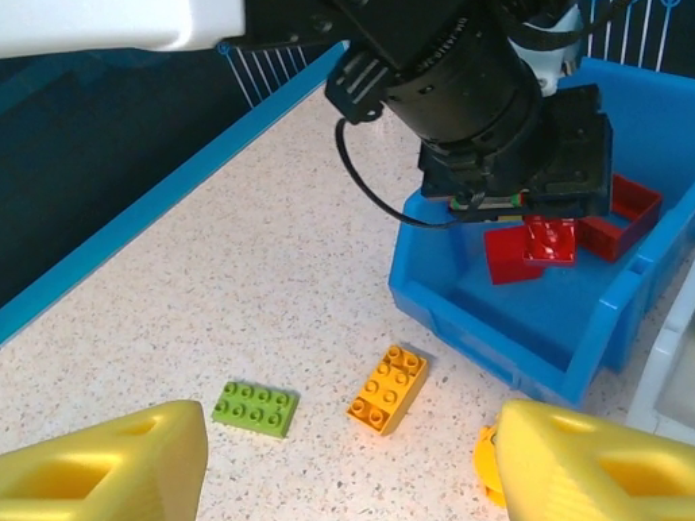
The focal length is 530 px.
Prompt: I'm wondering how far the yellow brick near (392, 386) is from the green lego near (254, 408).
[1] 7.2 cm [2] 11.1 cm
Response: [2]

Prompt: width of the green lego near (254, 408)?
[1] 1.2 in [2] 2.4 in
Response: [1]

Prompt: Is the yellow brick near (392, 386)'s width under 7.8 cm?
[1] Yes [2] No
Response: [1]

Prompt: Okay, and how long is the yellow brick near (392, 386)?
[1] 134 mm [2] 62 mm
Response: [2]

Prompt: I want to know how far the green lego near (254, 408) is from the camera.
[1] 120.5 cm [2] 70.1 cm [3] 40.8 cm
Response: [3]

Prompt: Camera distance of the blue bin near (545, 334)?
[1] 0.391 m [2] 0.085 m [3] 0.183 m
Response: [1]

